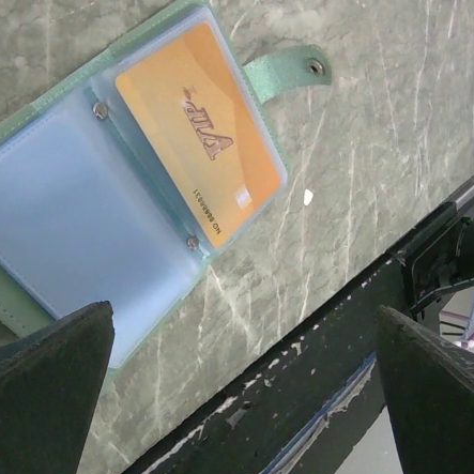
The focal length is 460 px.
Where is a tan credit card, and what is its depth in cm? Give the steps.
Pixel: (178, 88)
Edge pixels: (159, 49), (256, 211)
Size in the image = sqrt((256 - 159)^2 + (211 - 49)^2) = 189 px
Physical size ≈ 8.5 cm
Depth = focal length * physical size / size in the image = 460 * 8.5 / 189 = 20.7 cm
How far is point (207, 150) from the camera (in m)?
0.21
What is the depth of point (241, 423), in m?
0.26
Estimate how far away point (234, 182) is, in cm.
22.1
